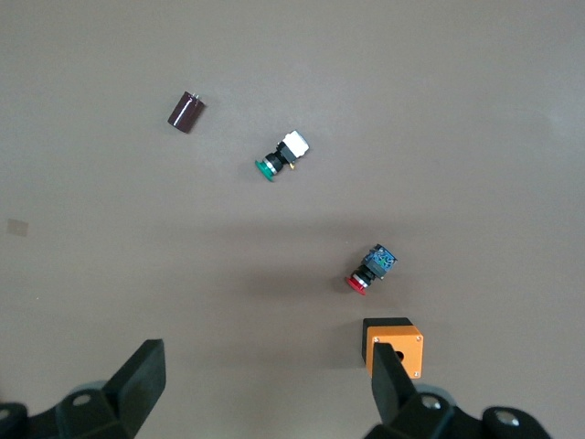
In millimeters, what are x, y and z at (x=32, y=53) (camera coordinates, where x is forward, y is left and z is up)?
(502, 375, 240)

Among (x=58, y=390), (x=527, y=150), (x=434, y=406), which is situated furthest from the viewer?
(x=58, y=390)

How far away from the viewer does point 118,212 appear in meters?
0.542

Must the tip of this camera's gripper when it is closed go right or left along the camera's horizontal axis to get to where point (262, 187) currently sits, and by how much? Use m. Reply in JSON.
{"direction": "left", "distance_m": 0.038}

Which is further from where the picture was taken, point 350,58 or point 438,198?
point 438,198

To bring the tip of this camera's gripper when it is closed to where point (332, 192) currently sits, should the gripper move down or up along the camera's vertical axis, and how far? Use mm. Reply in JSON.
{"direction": "up", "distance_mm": 103}

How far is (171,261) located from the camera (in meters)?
0.556

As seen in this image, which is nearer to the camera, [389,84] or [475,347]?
[389,84]

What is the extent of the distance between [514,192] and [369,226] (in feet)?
0.769

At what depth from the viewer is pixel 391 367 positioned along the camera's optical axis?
12.6 centimetres

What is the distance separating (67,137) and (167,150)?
150 millimetres

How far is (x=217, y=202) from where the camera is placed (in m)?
0.543

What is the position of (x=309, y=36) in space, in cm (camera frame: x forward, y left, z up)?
(50.8, -2.1, 26.7)

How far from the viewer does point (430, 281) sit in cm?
57.3

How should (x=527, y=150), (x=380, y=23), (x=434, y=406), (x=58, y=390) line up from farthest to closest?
(x=58, y=390) → (x=527, y=150) → (x=380, y=23) → (x=434, y=406)

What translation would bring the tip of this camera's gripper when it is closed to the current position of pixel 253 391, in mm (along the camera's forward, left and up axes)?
(433, 59, -230)

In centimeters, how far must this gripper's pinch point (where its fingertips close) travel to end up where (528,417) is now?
10.1

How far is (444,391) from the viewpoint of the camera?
23.87 inches

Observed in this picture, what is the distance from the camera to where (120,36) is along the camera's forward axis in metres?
0.501

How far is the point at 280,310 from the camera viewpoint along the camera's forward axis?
1.885ft

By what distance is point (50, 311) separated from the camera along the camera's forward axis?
564 millimetres

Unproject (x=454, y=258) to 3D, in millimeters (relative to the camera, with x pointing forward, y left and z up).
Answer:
(568, -258, -60)

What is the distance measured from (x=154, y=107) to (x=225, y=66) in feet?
0.398

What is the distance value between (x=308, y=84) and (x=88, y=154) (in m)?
0.345

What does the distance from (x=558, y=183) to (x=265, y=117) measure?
470 mm

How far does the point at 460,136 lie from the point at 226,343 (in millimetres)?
495
